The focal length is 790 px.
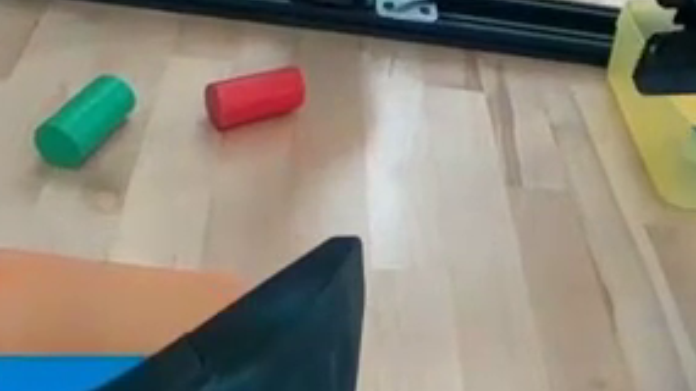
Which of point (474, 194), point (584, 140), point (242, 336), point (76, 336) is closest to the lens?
point (242, 336)

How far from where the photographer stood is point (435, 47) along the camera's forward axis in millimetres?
644

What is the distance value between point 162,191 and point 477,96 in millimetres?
250

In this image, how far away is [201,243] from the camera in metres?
0.46

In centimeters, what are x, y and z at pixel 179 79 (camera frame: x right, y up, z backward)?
(-11.6, 8.2, -56.8)

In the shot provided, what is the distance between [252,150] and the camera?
52.4 cm

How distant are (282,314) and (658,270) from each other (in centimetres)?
45.8

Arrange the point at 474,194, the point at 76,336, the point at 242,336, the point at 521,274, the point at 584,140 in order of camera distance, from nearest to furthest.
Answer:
the point at 242,336 → the point at 76,336 → the point at 521,274 → the point at 474,194 → the point at 584,140

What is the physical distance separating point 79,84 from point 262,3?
0.15m

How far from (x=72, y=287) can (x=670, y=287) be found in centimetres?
34.1

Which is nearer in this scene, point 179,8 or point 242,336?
point 242,336

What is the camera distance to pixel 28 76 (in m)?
0.55

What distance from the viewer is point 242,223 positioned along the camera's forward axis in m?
0.48

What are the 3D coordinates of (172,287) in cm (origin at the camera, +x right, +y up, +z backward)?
(-7.6, -4.0, -36.5)

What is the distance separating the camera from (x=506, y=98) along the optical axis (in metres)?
0.60

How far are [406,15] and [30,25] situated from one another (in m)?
0.28

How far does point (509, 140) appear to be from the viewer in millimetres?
566

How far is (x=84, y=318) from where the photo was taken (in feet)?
1.23

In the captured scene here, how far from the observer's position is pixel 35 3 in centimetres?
61.3

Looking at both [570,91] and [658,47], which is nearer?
[658,47]

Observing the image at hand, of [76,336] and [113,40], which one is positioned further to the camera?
[113,40]

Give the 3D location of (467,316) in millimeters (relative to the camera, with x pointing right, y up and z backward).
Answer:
(68, -67, -445)

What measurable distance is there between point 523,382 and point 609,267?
4.41 inches
